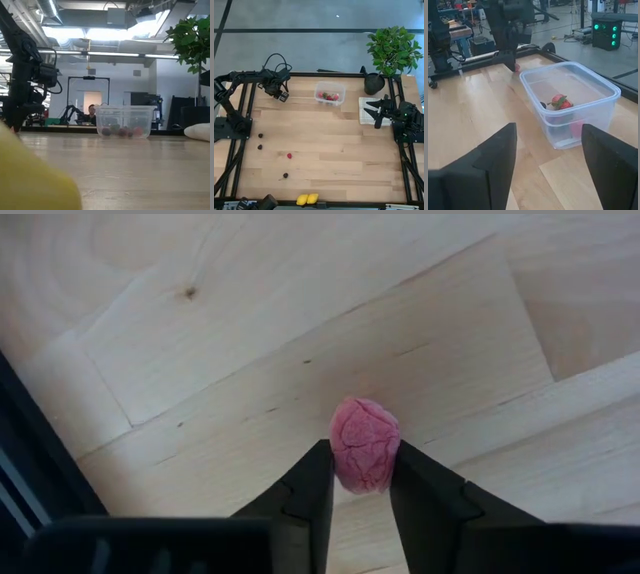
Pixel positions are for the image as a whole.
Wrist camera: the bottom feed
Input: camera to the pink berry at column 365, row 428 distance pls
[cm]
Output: About 9.7 cm.
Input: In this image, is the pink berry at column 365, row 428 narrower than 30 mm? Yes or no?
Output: Yes
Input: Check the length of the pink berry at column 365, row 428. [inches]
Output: I'd guess 1.1 in.
